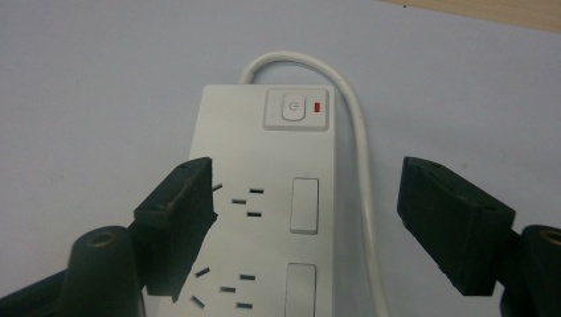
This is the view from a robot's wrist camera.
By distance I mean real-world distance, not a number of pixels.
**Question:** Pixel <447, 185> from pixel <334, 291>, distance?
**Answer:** 8.3 cm

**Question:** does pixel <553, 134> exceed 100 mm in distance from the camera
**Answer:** yes

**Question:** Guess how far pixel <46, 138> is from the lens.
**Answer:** 21.4 cm

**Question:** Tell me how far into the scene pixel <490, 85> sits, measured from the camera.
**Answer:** 19.4 cm

